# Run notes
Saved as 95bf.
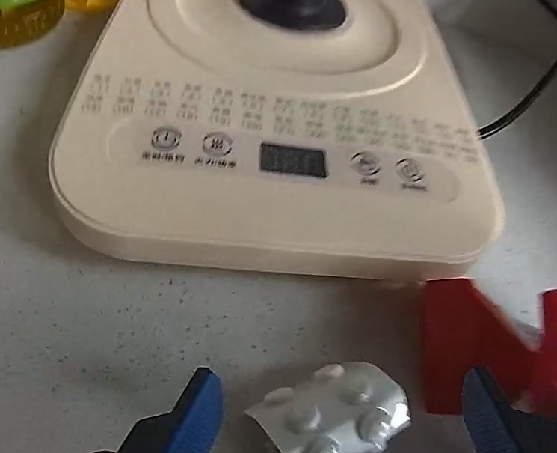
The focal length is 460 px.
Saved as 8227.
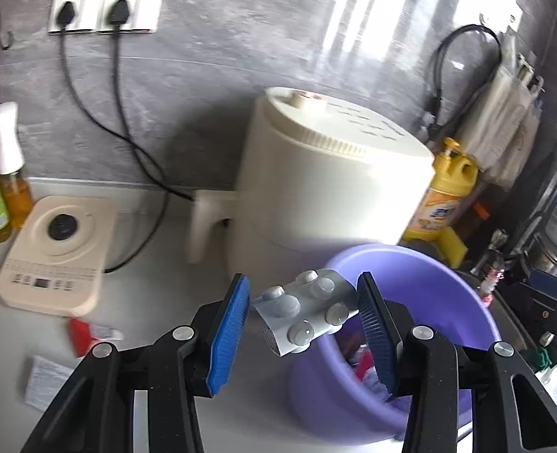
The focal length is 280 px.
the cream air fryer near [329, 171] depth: 235 millimetres
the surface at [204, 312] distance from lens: 95 millimetres
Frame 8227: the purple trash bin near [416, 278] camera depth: 283 millimetres
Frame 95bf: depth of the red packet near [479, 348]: 137 millimetres
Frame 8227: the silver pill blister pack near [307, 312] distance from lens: 116 millimetres
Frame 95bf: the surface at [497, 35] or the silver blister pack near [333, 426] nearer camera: The silver blister pack near [333, 426]
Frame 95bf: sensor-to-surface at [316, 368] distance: 148 millimetres
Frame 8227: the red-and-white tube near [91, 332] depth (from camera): 261 millimetres
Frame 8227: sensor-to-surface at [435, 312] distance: 278 millimetres
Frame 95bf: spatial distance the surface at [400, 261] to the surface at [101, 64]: 137 millimetres
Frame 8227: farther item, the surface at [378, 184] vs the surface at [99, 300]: The surface at [99, 300]
